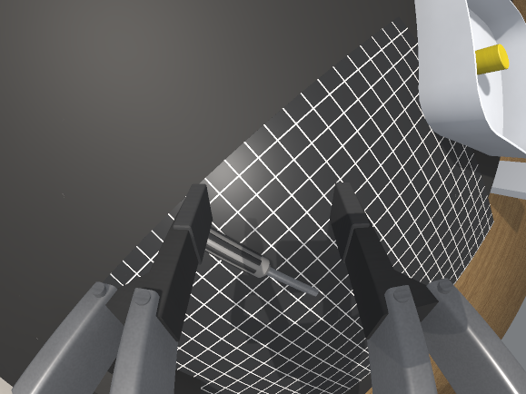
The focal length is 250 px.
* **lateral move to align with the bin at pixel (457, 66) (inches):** 6 to the right
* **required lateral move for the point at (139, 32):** left
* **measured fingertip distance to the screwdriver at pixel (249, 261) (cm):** 8
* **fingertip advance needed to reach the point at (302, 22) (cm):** 13
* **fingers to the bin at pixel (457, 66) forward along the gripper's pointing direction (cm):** 10
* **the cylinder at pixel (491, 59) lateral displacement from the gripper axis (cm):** 26 to the right
